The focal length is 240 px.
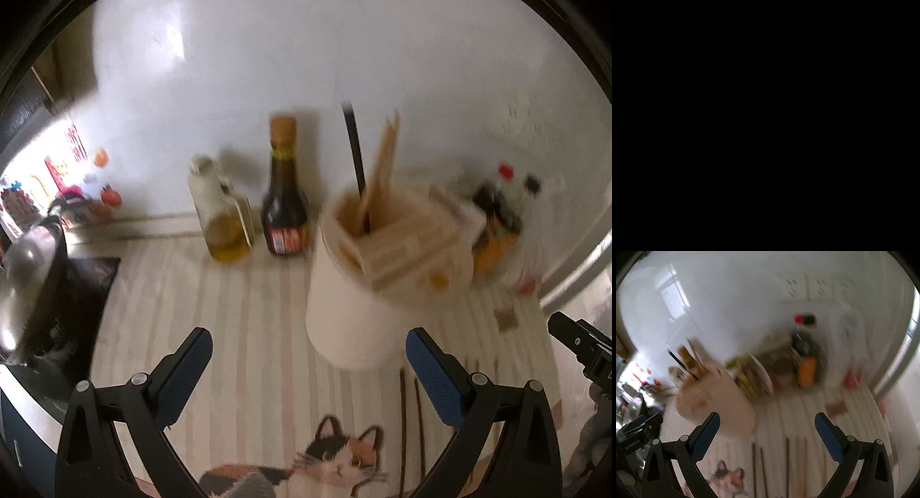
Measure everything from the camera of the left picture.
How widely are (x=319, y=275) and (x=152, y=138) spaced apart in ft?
1.07

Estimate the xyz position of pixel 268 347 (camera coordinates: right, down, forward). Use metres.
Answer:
(-0.058, 0.125, 0.317)

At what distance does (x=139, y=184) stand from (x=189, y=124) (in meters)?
0.17

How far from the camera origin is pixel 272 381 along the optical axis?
0.29m

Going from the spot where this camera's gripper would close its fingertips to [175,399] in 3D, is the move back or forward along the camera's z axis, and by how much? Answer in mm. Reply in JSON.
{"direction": "back", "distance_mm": 66}

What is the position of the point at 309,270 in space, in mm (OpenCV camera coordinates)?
(1, 18, 396)

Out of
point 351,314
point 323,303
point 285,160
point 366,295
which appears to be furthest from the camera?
point 285,160

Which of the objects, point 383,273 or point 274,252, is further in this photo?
point 274,252

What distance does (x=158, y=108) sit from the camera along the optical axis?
0.23 m

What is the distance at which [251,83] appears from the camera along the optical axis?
227 mm

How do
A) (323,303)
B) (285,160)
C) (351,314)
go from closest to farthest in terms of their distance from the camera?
(351,314), (323,303), (285,160)

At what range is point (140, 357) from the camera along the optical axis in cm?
28.1

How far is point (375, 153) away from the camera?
0.32 m

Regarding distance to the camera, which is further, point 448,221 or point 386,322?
point 448,221

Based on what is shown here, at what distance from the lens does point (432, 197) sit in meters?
0.29

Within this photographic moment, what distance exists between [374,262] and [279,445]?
0.26 m

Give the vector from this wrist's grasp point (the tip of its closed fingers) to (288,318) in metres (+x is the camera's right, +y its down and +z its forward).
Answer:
(-0.031, 0.053, 0.215)

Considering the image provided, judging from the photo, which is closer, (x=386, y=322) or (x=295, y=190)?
(x=386, y=322)

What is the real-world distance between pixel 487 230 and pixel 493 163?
13.5 centimetres

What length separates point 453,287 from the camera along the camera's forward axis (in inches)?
6.24

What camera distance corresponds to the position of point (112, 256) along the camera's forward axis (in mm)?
383

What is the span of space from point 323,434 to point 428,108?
1.539 feet

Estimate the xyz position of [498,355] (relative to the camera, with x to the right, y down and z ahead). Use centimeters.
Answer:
(35.9, 18.0, 30.7)

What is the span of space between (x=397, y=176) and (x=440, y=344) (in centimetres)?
28.6

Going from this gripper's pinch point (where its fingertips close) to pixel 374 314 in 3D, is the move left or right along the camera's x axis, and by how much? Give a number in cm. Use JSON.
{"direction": "right", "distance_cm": 4.8}

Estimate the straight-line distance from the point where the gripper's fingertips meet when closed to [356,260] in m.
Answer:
0.06

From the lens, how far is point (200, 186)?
273 mm
